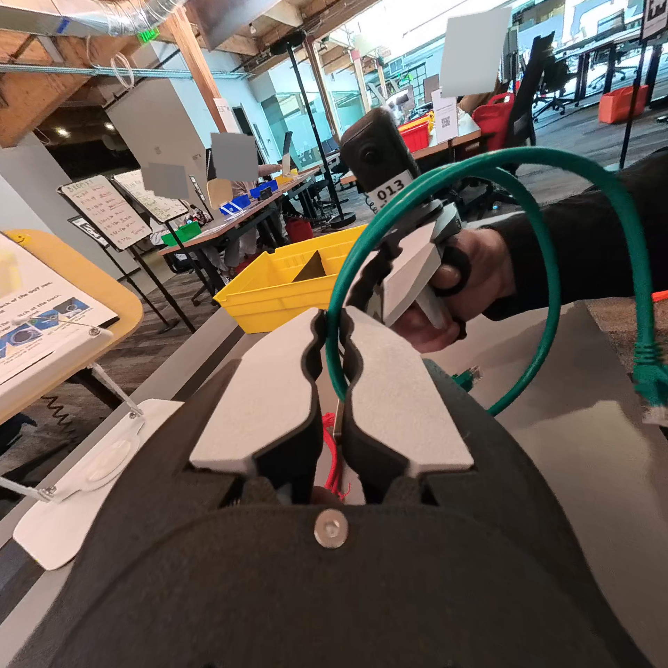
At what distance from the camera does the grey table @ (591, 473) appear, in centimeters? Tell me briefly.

Its depth is about 21 centimetres.

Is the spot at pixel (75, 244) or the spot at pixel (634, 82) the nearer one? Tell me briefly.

The spot at pixel (634, 82) is nearer the lens.

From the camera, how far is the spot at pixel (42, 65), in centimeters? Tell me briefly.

The depth is 375 centimetres.

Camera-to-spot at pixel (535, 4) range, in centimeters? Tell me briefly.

Approximately 494 centimetres.

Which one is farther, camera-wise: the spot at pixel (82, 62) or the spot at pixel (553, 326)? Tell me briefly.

I think the spot at pixel (82, 62).

